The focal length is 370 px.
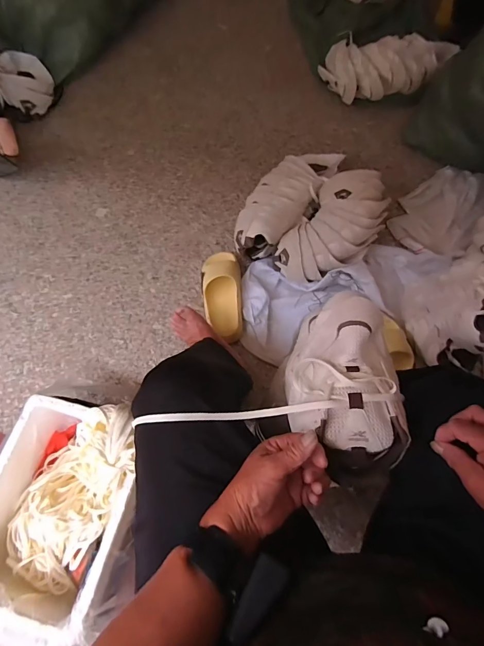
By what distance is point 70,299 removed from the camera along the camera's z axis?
0.98m

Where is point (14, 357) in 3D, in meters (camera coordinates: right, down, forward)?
(-0.565, 0.086, 0.923)

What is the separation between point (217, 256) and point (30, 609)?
2.593 ft

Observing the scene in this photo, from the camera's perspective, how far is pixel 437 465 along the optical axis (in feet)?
1.36

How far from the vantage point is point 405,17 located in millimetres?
1384

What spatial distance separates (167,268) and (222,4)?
4.338 ft

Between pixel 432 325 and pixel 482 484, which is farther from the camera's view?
pixel 432 325

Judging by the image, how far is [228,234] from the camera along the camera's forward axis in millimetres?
1061

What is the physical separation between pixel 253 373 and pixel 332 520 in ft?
1.15

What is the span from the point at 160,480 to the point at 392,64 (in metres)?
1.35

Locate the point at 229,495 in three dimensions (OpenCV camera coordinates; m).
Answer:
(-0.012, 0.170, 0.367)

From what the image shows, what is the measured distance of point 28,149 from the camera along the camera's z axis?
122.4 cm

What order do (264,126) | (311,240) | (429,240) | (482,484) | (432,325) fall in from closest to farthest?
1. (482,484)
2. (432,325)
3. (311,240)
4. (429,240)
5. (264,126)

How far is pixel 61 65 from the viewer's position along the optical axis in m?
1.29

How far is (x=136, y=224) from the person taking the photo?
1081mm

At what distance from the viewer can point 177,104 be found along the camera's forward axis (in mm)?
1287

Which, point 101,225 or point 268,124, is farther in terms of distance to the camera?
point 268,124

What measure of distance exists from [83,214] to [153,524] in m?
0.95

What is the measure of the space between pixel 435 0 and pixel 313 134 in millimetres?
706

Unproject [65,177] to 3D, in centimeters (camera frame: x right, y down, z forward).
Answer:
(-54.7, -44.9, 115.2)

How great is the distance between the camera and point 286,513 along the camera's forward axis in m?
0.39

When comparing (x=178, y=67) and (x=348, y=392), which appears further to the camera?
(x=178, y=67)

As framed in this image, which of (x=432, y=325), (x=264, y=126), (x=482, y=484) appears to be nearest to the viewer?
(x=482, y=484)
